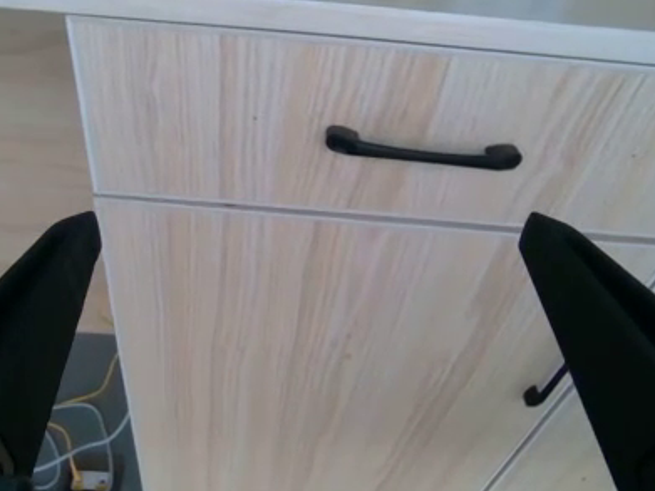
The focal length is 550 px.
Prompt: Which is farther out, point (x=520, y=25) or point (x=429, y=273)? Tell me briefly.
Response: Of point (x=520, y=25) and point (x=429, y=273), the one farther from the camera is point (x=429, y=273).

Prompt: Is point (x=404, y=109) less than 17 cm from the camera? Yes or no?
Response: No.

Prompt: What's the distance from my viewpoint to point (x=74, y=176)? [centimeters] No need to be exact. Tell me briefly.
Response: Point (x=74, y=176) is at a depth of 97 cm.

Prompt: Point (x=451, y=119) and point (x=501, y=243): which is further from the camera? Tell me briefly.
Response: Given point (x=451, y=119) and point (x=501, y=243), the farther one from the lens is point (x=501, y=243).

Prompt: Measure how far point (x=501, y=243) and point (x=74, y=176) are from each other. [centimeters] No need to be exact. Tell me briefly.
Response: The distance separating point (x=501, y=243) and point (x=74, y=176) is roughly 81 cm.

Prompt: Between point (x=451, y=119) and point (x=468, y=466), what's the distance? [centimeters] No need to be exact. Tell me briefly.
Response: The distance separating point (x=451, y=119) and point (x=468, y=466) is roughly 47 cm.

